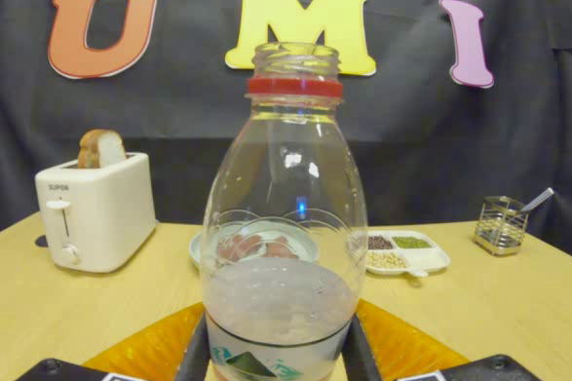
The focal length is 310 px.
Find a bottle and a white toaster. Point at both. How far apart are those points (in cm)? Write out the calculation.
Bottle: at (285, 238), depth ≈ 9.0 cm
White toaster: at (97, 211), depth ≈ 39.3 cm
Gap in the image plane ≈ 25.6 cm
Depth gap = 39.3 - 9.0 = 30.3 cm
Straight-line distance = √(gap in the image plane² + depth gap²) = √(25.6² + 30.3²) = 39.7 cm
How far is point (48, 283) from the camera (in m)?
0.331
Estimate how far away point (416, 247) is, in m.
0.514
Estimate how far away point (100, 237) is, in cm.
39.5
